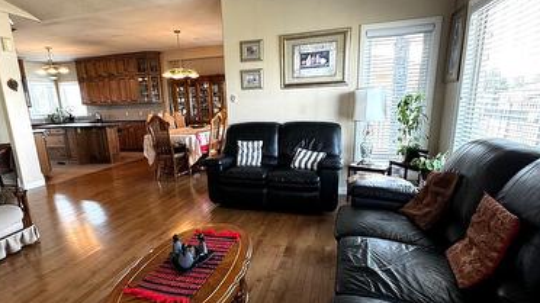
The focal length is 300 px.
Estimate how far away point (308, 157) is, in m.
3.436
